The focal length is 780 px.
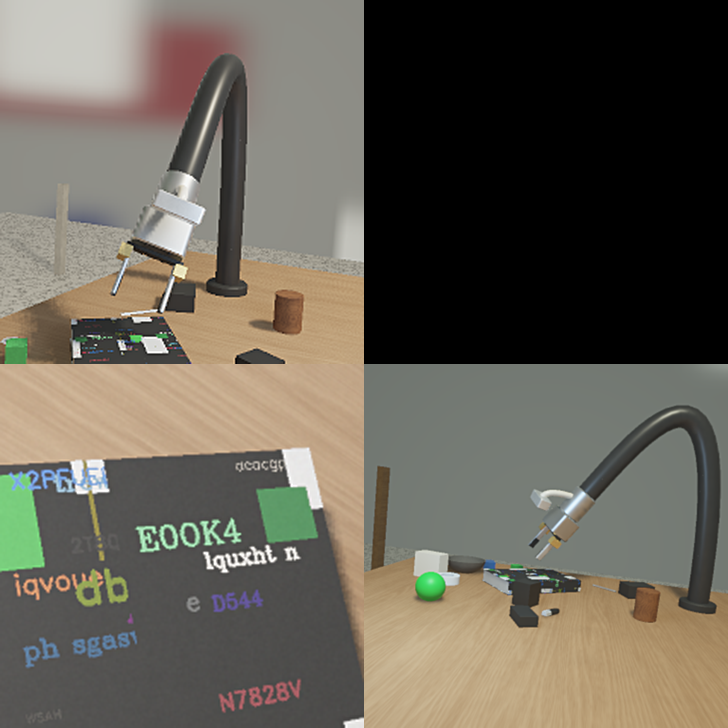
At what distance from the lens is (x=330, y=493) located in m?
0.259

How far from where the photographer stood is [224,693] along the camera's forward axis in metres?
0.193

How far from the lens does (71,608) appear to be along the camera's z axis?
0.187 m

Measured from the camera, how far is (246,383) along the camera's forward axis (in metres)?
0.261

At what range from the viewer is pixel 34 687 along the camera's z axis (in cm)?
17.9

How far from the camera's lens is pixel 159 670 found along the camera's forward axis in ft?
0.622

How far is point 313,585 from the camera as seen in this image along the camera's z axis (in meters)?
0.211

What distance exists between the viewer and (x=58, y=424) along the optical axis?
0.234 metres
